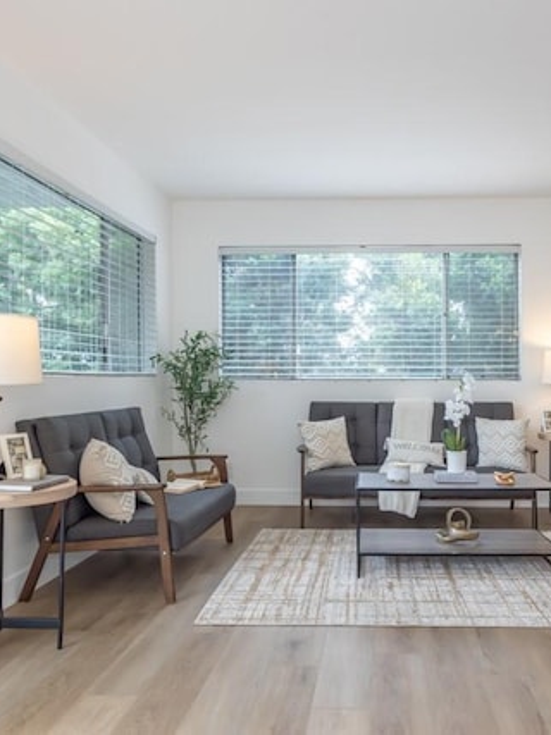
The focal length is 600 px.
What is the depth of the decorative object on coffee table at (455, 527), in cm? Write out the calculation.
Opposite edges: (436, 533), (479, 533)
Real span: about 24.2 cm
Apparent span = 479 - 436 = 43 px
Distance = focal length * real span / apparent span = 600 * 24.2 / 43 = 337.7 cm
